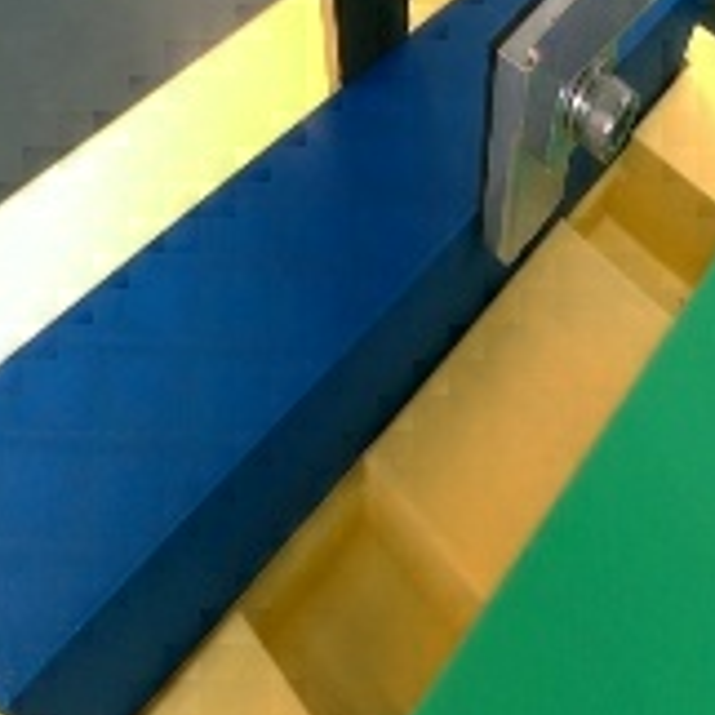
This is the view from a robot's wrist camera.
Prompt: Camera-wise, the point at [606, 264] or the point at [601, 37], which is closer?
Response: The point at [601, 37] is the nearer one.

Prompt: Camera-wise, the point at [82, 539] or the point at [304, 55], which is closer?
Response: The point at [82, 539] is the nearer one.

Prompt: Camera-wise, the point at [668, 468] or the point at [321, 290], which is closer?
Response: The point at [668, 468] is the nearer one.

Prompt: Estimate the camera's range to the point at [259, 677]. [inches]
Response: 5.1 inches or so.

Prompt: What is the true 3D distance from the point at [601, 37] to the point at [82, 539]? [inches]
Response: roughly 4.3 inches

